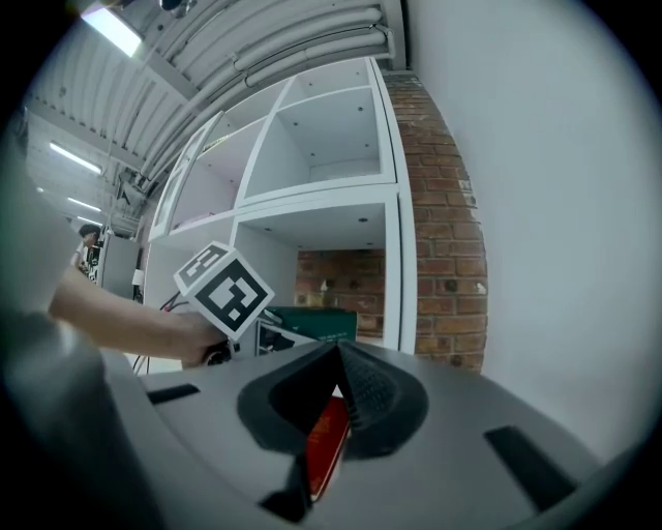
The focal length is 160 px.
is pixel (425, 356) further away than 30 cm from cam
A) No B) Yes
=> B
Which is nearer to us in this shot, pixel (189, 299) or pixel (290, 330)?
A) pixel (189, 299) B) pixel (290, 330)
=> A
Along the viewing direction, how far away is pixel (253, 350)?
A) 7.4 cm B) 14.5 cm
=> B
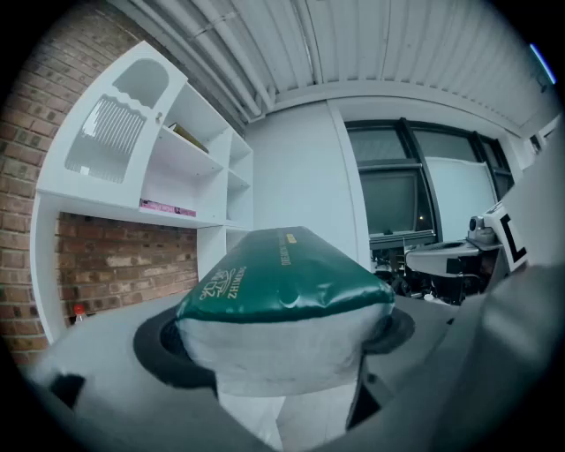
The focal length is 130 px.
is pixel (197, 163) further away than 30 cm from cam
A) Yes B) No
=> A
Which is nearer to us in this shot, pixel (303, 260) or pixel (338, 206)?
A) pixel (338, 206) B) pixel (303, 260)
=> B
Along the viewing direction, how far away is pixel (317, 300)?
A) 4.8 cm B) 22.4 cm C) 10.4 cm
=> A
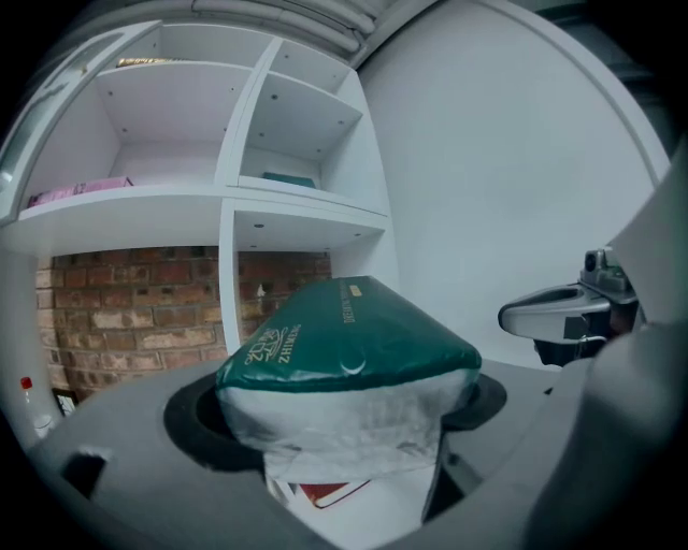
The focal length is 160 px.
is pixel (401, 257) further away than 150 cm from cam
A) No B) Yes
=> A
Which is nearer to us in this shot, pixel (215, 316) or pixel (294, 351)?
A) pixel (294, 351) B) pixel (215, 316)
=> A
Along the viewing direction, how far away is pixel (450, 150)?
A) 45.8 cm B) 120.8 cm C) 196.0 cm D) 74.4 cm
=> A
